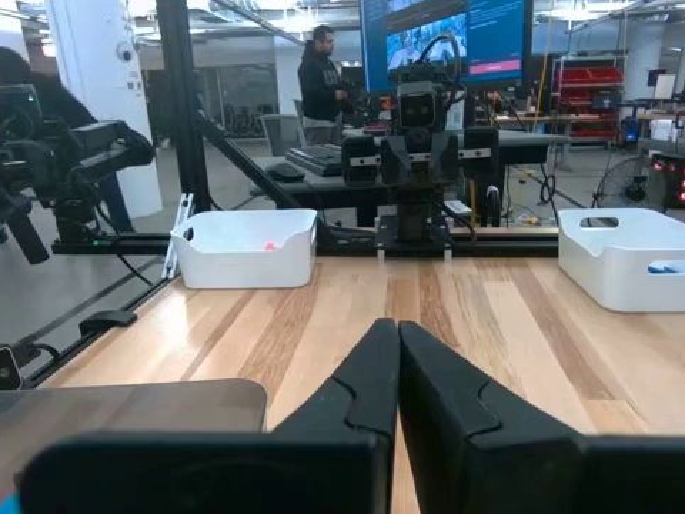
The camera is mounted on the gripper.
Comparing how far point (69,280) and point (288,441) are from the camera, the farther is point (69,280).
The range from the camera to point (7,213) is 28.7 inches.
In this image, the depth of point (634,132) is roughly 177.3 inches.
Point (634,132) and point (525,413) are 213.6 inches apart.
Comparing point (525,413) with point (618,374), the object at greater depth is point (618,374).
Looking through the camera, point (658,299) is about 20.7 inches away.
